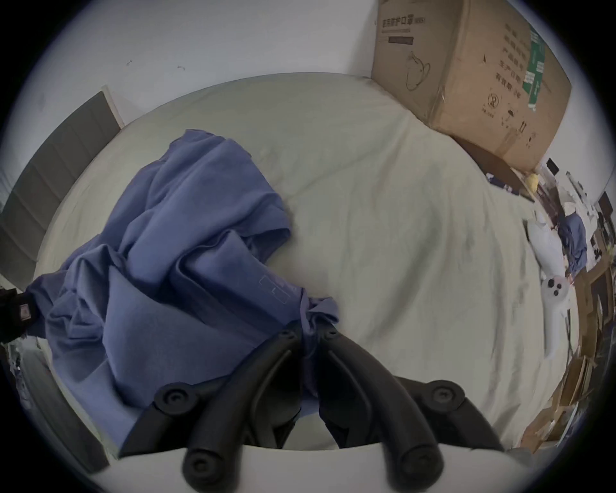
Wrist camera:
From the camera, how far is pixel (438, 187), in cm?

Roughly 18.0 cm

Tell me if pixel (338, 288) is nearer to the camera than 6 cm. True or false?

False

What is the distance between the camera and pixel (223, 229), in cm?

Roughly 12.6 cm

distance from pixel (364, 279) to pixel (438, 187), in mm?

Roughly 161 mm

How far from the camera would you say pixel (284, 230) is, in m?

Roughly 0.146 m

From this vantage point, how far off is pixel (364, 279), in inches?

Roughly 5.1 in

